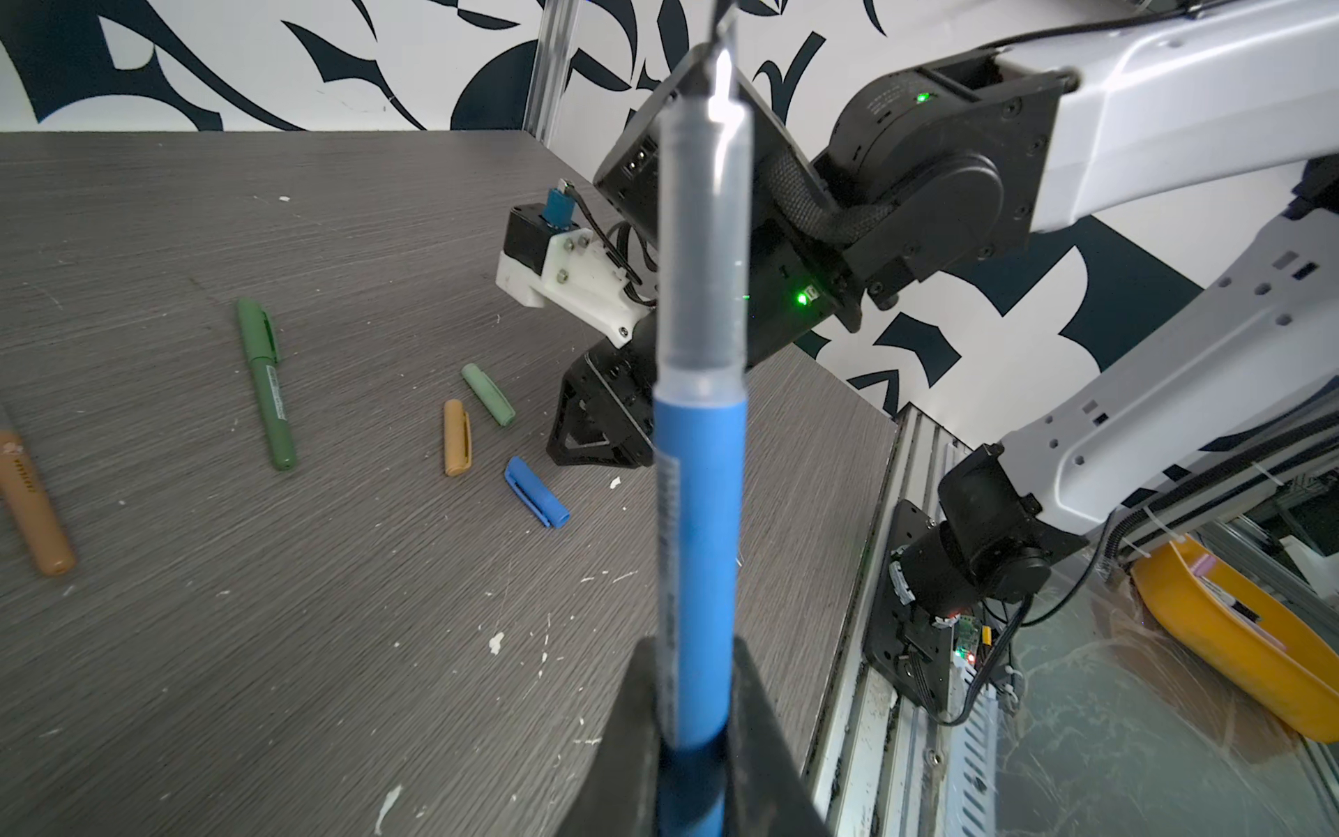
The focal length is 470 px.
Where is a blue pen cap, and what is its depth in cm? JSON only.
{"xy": [537, 498], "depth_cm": 32.7}
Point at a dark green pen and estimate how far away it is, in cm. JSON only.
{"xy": [258, 333], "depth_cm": 31.6}
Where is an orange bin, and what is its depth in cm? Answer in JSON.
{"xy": [1224, 617], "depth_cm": 52.1}
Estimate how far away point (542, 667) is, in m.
0.270
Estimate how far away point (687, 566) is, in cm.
6.3
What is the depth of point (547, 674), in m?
0.268
